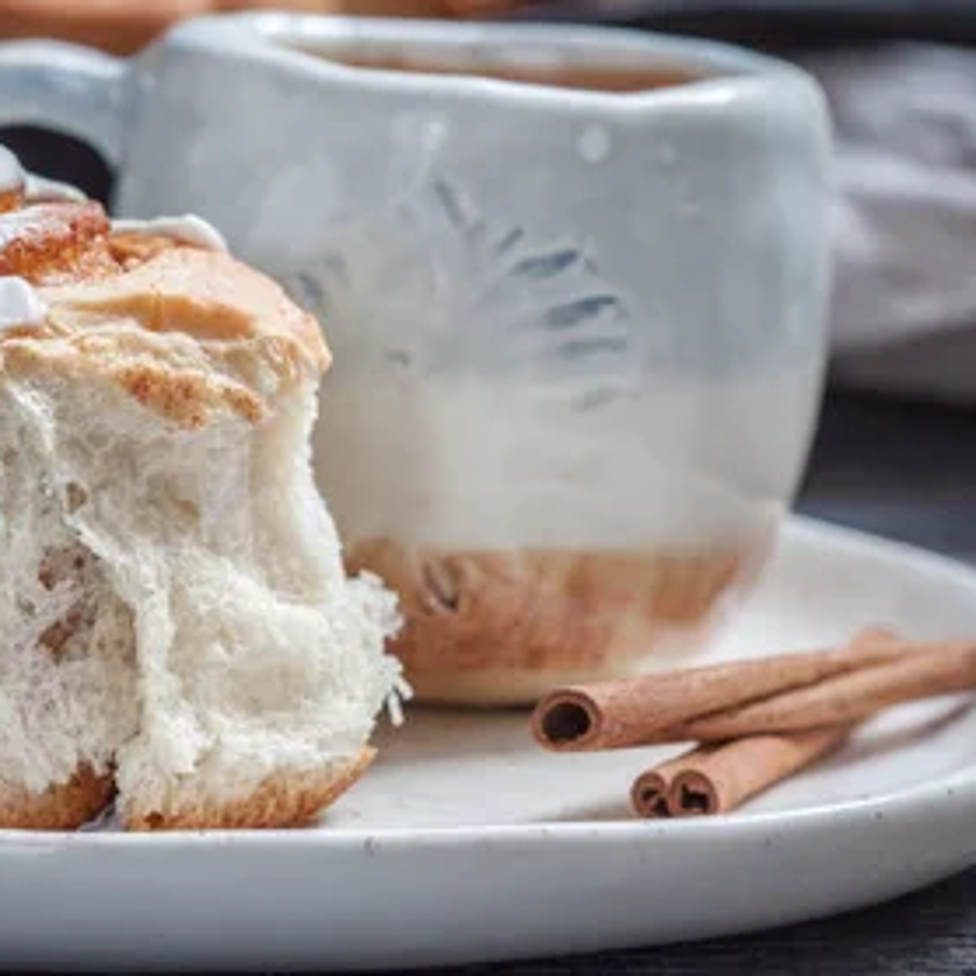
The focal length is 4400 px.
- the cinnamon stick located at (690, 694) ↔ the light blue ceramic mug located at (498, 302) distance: 5.4 cm
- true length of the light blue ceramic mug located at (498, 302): 11.2 cm
